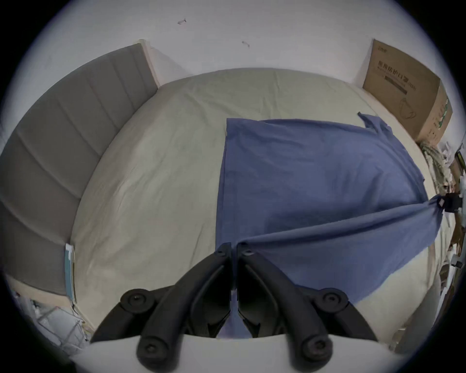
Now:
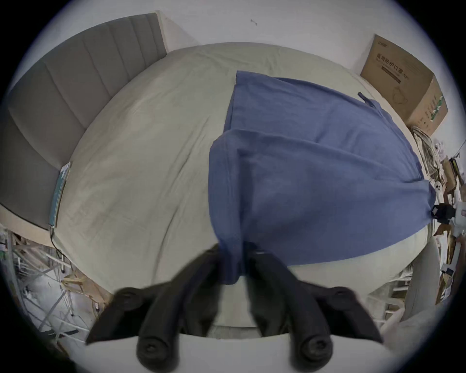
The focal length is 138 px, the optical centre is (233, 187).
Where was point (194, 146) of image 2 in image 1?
hidden
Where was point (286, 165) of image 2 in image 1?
hidden
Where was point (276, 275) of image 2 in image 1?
on the gripper
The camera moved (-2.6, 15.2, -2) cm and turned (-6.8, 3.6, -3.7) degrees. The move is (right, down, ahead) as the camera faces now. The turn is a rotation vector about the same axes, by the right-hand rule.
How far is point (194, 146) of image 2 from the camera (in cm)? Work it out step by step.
In image 1: hidden, so can't triangulate
Depth ≈ 17.3 cm
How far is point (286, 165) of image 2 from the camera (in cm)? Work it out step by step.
In image 1: hidden, so can't triangulate
Depth ≈ 17.0 cm
